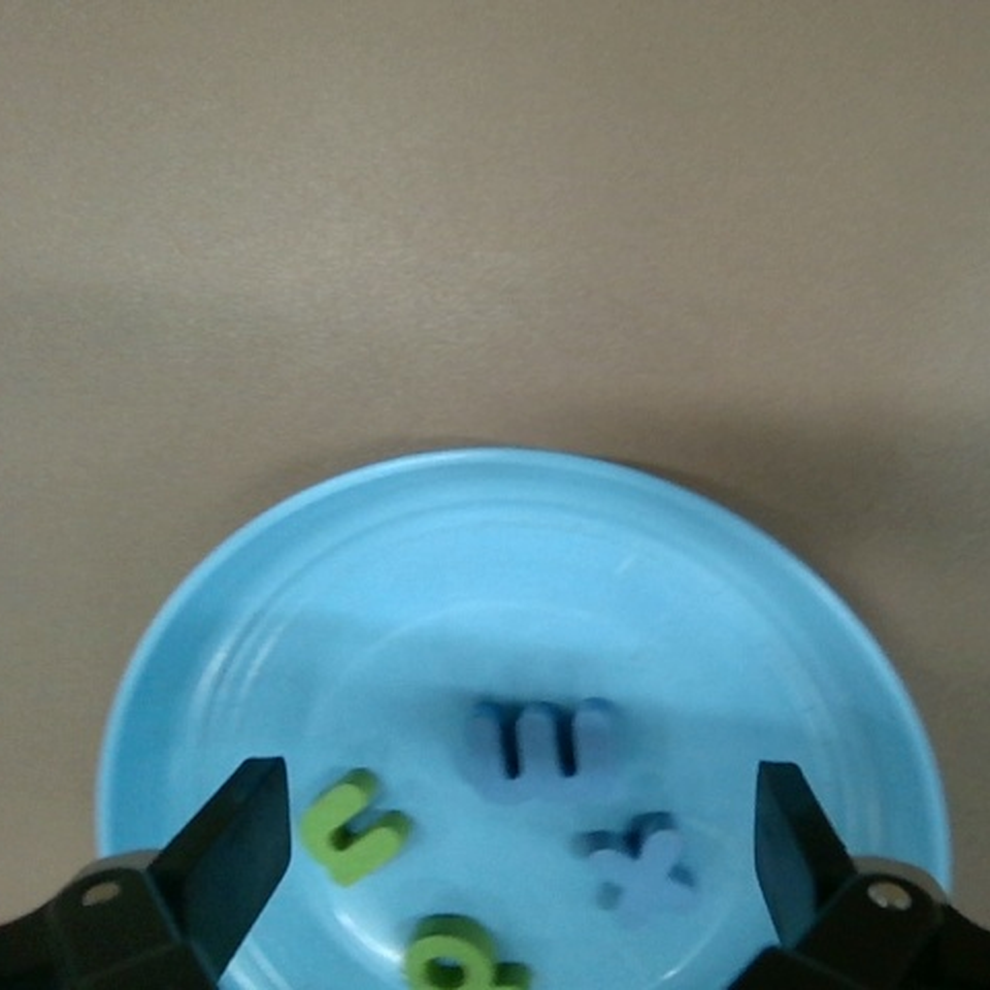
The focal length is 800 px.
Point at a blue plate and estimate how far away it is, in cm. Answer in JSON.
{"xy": [425, 586], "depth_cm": 19.9}
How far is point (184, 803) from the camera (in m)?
0.20
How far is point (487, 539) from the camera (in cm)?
19.3
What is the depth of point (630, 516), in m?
0.18
